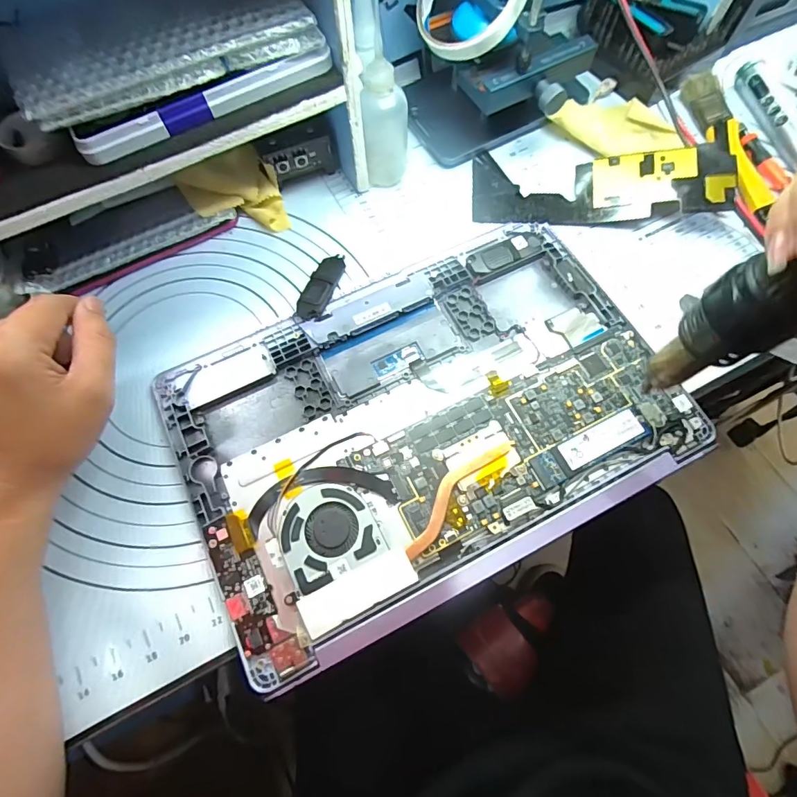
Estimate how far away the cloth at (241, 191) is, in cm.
37.0
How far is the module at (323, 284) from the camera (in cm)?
35.3
